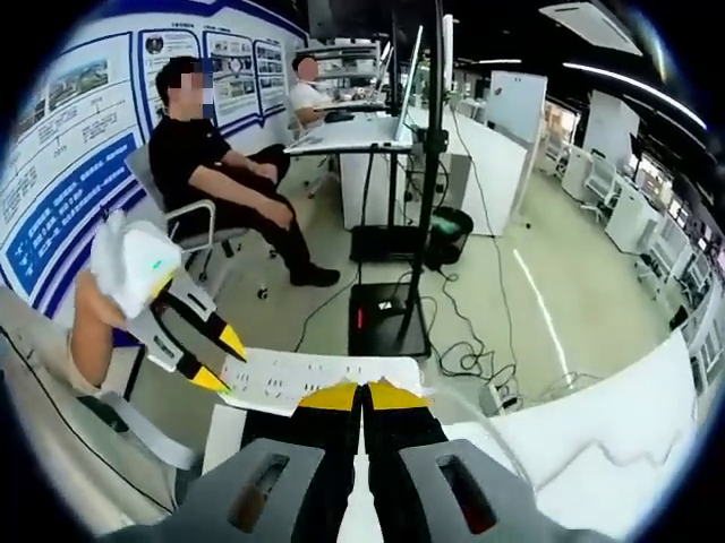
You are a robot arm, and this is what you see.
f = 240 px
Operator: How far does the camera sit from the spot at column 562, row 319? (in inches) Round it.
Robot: ~43 inches.
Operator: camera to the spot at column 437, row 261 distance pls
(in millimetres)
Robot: ~1392 millimetres.
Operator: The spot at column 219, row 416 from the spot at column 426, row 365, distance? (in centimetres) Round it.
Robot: ~94 centimetres.
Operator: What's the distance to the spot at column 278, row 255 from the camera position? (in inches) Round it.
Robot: ~61 inches.
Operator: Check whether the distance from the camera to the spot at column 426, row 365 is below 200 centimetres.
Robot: Yes.
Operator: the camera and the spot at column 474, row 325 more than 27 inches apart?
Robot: Yes.
